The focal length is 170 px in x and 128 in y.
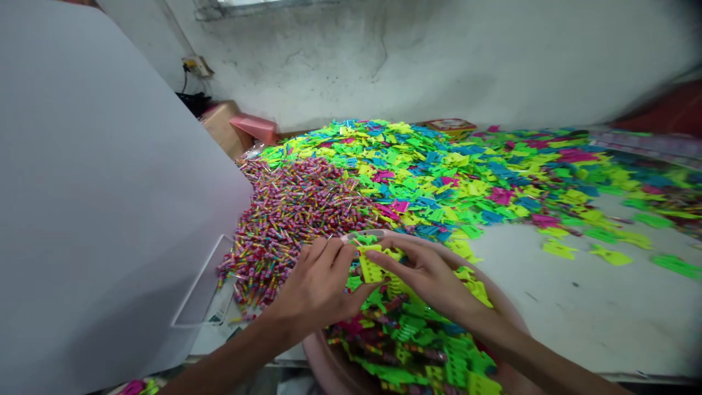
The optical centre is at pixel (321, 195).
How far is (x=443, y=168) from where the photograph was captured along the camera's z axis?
63.1 cm

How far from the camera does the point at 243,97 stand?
0.910 metres

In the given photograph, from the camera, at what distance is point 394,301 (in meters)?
0.244

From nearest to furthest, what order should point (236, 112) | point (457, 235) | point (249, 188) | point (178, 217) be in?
point (178, 217), point (457, 235), point (249, 188), point (236, 112)

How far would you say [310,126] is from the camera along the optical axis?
104.3cm

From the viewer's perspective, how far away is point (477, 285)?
1.009ft

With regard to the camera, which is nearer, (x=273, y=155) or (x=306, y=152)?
(x=306, y=152)

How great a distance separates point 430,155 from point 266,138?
797mm

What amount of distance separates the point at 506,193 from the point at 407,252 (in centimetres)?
61.3

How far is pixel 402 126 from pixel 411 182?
314 mm

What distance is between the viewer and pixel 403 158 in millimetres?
668

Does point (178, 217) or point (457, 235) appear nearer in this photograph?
point (178, 217)

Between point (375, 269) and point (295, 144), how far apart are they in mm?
751

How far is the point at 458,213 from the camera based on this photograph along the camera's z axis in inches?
22.12

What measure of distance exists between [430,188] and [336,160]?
0.364 m

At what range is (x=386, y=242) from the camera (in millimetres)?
231

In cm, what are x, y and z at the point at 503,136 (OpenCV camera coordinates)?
(105.9, -45.9, 100.7)

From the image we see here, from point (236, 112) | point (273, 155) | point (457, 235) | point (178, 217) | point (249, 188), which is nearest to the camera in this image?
point (178, 217)

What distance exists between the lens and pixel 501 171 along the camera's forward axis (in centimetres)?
62.2

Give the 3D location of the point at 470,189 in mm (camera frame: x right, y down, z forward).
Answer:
(507, -29, 589)

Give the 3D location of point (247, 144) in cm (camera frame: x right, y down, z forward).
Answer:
(-42.5, -39.2, 99.4)

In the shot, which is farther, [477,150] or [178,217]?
[477,150]

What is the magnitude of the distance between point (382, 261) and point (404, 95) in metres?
1.127
